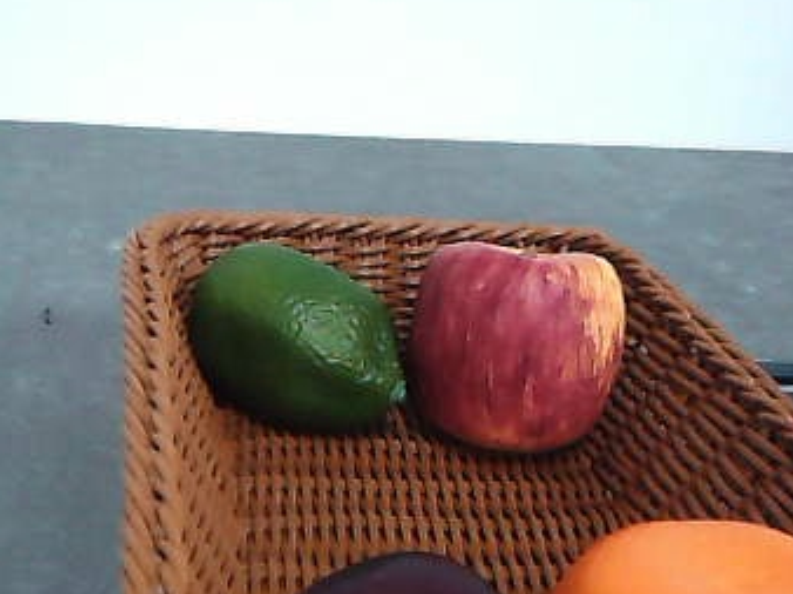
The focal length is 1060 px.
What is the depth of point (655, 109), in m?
0.748
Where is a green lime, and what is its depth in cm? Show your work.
Pixel: (294, 339)
Edge pixels: (193, 297), (403, 390)
Size in pixels = √((403 - 193)² + (390 - 297)²) = 230 px
True size ≈ 8.0 cm
Distance = focal length · true size / size in pixels = 1060 · 8.0 / 230 = 36.9 cm
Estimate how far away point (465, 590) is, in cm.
22.3
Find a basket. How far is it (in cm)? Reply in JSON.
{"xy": [242, 510], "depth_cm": 34.0}
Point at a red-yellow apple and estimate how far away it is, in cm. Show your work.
Pixel: (517, 332)
Edge pixels: (411, 337), (621, 360)
Size in pixels = √((621 - 411)² + (360 - 337)²) = 211 px
True size ≈ 6.8 cm
Distance = focal length · true size / size in pixels = 1060 · 6.8 / 211 = 34.2 cm
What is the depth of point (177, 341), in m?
0.350
